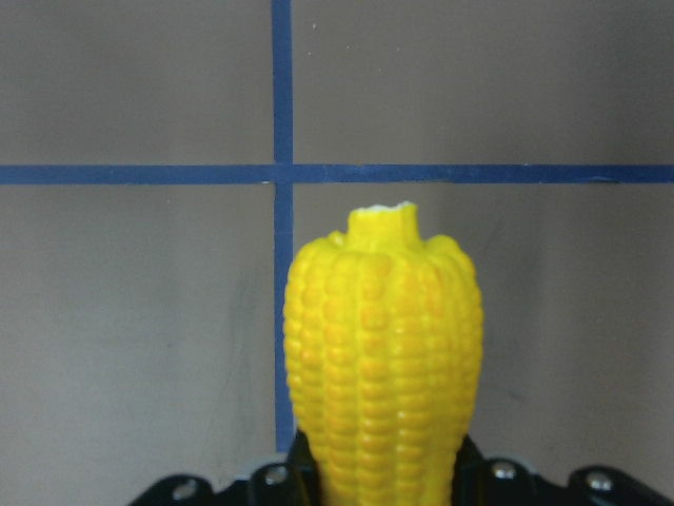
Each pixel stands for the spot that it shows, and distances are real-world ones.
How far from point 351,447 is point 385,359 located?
23mm

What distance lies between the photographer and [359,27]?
25.1 cm

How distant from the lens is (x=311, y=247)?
5.04 inches

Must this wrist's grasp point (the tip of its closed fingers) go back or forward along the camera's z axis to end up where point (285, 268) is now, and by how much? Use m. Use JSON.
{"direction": "forward", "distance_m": 0.103}

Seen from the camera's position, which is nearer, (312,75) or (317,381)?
(317,381)

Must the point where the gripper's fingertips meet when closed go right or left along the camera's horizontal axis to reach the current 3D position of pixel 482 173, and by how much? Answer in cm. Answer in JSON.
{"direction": "right", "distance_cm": 6.5}

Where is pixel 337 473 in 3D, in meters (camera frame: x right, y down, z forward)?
(0.000, 0.052, 0.115)

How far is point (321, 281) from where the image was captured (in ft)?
0.390

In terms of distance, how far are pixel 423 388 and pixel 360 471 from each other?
2.5 centimetres

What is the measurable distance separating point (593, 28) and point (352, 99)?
0.131 m

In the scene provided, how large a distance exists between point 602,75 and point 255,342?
0.233 metres

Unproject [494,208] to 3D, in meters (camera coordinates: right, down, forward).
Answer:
(0.083, -0.024, 0.263)

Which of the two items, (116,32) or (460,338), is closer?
(460,338)

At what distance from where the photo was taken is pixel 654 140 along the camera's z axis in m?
0.262

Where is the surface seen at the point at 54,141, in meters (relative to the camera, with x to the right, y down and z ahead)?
(-0.147, -0.058, 0.253)

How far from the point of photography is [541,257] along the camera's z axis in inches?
10.49

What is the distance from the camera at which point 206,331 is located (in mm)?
265

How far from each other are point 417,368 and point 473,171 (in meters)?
0.173

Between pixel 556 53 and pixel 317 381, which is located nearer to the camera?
pixel 317 381

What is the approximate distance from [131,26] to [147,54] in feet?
0.051

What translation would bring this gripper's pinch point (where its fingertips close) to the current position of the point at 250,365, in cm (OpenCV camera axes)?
(-6.0, 0.4, 10.7)

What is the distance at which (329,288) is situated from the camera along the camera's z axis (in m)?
0.117

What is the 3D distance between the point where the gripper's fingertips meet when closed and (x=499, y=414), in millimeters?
143

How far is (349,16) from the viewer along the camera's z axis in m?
0.250

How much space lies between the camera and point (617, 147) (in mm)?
262
